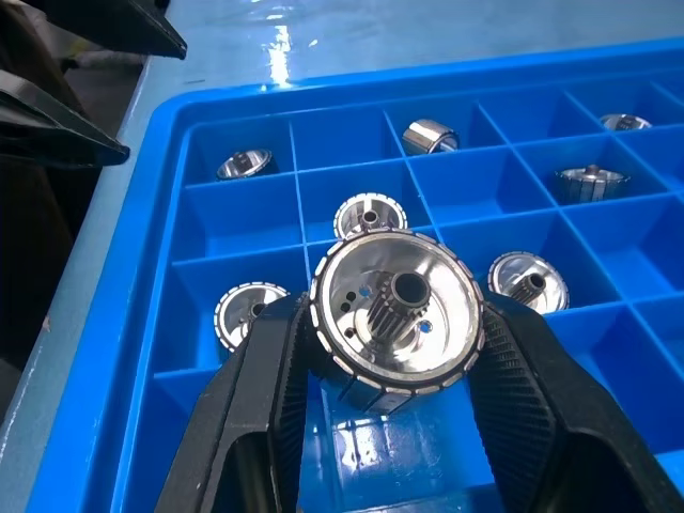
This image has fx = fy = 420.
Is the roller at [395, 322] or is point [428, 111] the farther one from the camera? point [428, 111]
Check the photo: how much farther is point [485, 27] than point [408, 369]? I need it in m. 0.316 m
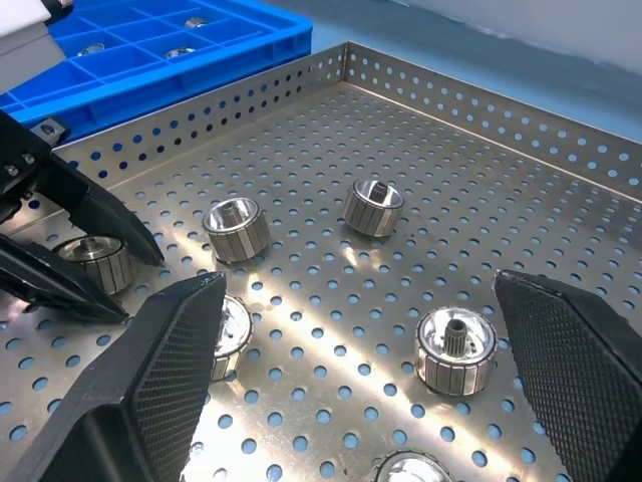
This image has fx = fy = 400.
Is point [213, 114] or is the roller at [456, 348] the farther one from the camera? point [213, 114]
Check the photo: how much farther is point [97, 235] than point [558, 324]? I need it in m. 0.158 m
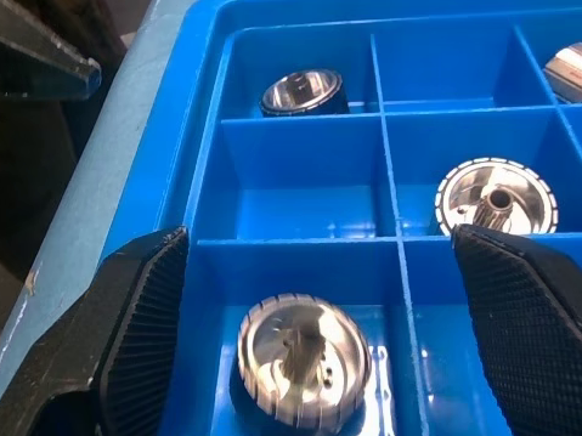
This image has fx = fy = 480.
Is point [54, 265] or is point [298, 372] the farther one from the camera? point [54, 265]
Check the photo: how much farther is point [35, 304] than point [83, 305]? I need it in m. 0.095 m
